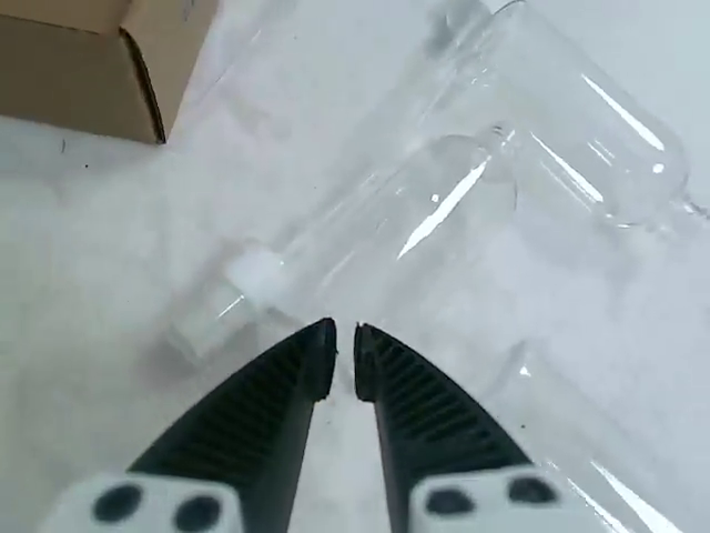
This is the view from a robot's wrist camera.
Looking through the camera, point [301, 240] is about 189 millimeters away.
Seen from the camera, point [324, 148] lies at a depth of 205 millimeters.
Point [494, 464] lies at roughly 83 millimeters from the camera.
From where the picture was taken, point [24, 182] is about 179 millimeters away.
The camera is separated from point [408, 132] by 215 millimeters.
Of point [421, 455] and point [418, 86], nearest the camera position is point [421, 455].
The Euclidean distance from point [421, 455] to point [408, 132] measures 157 millimeters.
